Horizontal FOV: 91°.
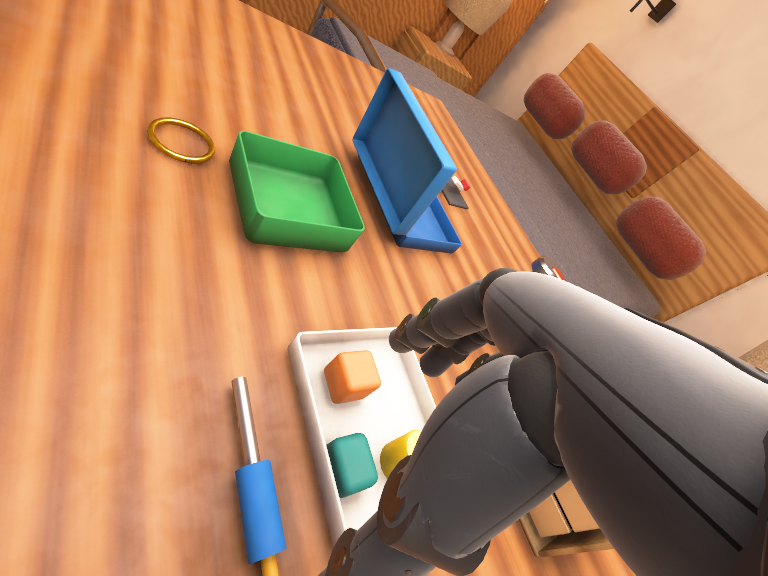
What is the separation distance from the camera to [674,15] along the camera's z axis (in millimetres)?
2376

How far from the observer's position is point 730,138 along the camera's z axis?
2153 mm

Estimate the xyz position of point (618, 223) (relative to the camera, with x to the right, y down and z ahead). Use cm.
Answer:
(133.1, -36.6, 214.5)

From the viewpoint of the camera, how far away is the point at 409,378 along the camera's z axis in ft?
1.42

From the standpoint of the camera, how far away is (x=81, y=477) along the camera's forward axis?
0.797 feet

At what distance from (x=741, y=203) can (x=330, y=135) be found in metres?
2.52

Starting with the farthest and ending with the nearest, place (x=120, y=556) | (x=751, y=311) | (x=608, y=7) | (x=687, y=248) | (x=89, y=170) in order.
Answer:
(x=608, y=7) → (x=751, y=311) → (x=687, y=248) → (x=89, y=170) → (x=120, y=556)

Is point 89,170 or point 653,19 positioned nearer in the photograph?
point 89,170

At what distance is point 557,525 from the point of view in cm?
38.8

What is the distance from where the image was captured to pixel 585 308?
0.09 meters

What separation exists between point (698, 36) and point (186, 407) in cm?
327.5

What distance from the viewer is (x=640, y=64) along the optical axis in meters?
2.52

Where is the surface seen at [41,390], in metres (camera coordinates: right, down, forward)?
(-0.232, 0.069, 0.256)

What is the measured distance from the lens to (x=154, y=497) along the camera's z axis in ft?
0.84

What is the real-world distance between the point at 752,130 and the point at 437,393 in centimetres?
273.9

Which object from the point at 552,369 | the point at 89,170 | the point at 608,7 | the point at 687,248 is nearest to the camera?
the point at 552,369

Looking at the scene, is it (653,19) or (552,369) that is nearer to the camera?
(552,369)

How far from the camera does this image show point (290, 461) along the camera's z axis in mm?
318

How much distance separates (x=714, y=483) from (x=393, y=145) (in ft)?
1.91

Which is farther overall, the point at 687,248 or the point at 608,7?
the point at 608,7

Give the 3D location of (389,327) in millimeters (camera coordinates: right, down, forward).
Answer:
(7, 49, 472)

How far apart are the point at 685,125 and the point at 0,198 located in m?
3.09

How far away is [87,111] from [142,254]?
0.634ft
